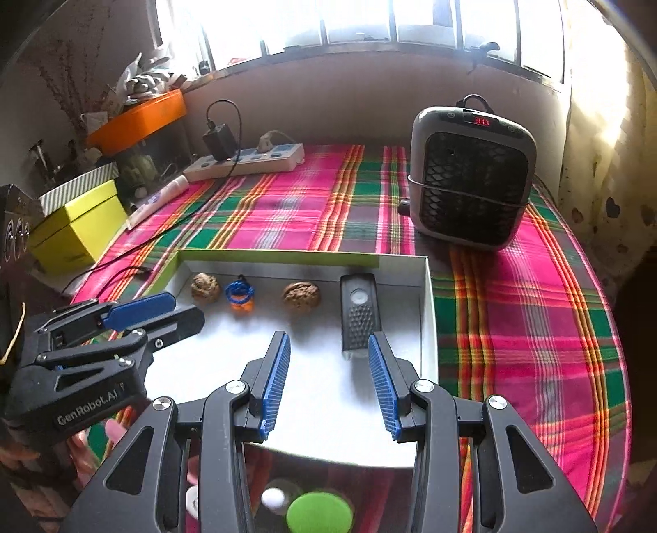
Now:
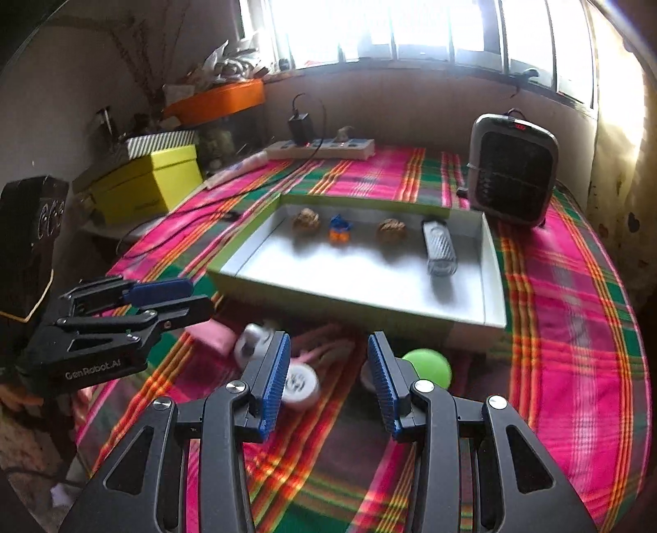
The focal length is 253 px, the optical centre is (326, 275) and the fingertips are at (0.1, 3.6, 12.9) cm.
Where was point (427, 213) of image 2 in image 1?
[349, 263]
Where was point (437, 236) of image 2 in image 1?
[358, 304]
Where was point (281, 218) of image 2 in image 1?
[184, 279]
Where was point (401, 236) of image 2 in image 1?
[312, 304]
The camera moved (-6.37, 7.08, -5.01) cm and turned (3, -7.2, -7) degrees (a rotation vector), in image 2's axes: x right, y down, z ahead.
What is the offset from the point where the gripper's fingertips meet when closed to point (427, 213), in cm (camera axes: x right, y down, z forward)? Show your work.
Same point in image 1: (349, 263)
Lens distortion: too large to triangulate
Estimated depth ~ 24.7 cm
Right of the camera ~ 10.7 cm
Down from the camera ~ -6.6 cm
From the fingertips = (right, down, depth) - fingertips = (10.7, -6.6, 24.7) - (0.1, 3.6, 12.9) = (10.6, -10.2, 11.8) cm
Between the fingers? no
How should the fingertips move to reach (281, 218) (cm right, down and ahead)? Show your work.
Same point in image 1: (184, 279)
Lens distortion: too large to triangulate
Estimated depth ~ 30.9 cm
Right of the camera ~ -5.7 cm
Down from the camera ~ -7.1 cm
From the fingertips = (right, down, depth) - fingertips = (-5.7, -7.1, 30.9) - (0.1, 3.6, 12.9) = (-5.8, -10.7, 18.0) cm
Between the fingers? no
